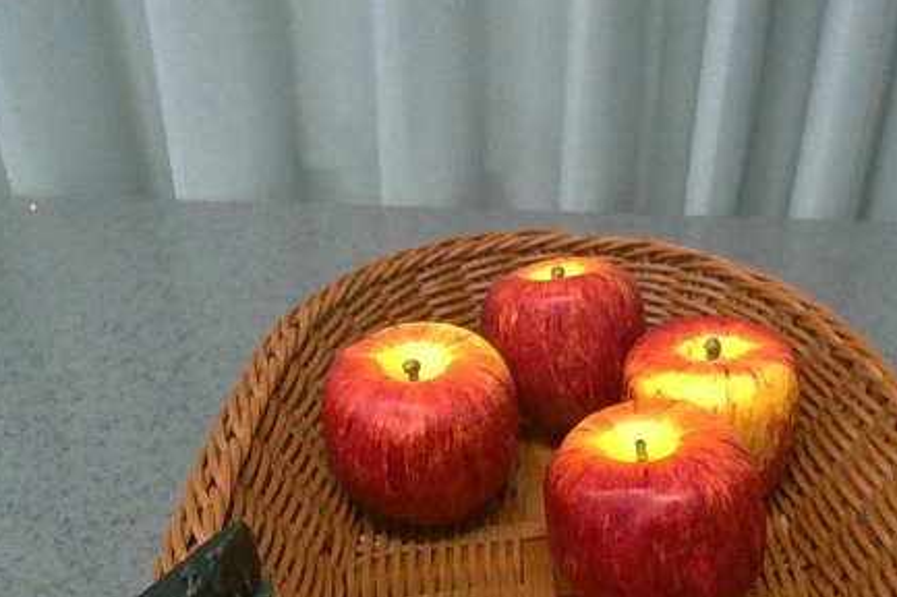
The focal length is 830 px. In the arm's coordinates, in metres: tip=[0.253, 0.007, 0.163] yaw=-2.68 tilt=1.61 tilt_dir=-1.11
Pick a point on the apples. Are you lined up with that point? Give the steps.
Apples: pixel (653, 515)
Where the gripper would land if lowered vertically: below the picture
Gap right in the picture ~ 0.032 m
Gap up in the picture ~ 0.111 m
Picture right, in the arm's axes = (cos(yaw), sin(yaw)) = (cos(-2.68), sin(-2.68)) = (-0.895, -0.445)
Picture up, in the arm's axes = (-sin(yaw), cos(yaw)) = (0.445, -0.895)
Move = gap right * picture right + gap up * picture up = 0.032 * (-0.895, -0.445) + 0.111 * (0.445, -0.895) = (0.021, -0.114) m
New position = tip + move = (0.253, 0.007) + (0.021, -0.114) = (0.274, -0.107) m
Distance to move = sqrt(0.021**2 + (-0.114)**2) = 0.116 m
Lined up (within 0.02 m)? 0.116 >= 0.02, so no
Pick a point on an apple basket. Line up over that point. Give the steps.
Apple basket: pixel (272, 390)
Where the gripper would land if lowered vertically: below the picture
Gap right in the picture ~ -0.096 m
Gap up in the picture ~ 0.177 m
Picture right, in the arm's axes = (cos(yaw), sin(yaw)) = (cos(-2.68), sin(-2.68)) = (-0.895, -0.445)
Picture up, in the arm's axes = (-sin(yaw), cos(yaw)) = (0.445, -0.895)
Move = gap right * picture right + gap up * picture up = -0.096 * (-0.895, -0.445) + 0.177 * (0.445, -0.895) = (0.165, -0.116) m
New position = tip + move = (0.253, 0.007) + (0.165, -0.116) = (0.418, -0.109) m
Distance to move = sqrt(0.165**2 + (-0.116)**2) = 0.202 m
Lined up before moving (within 0.02 m)? 0.202 >= 0.02, so no
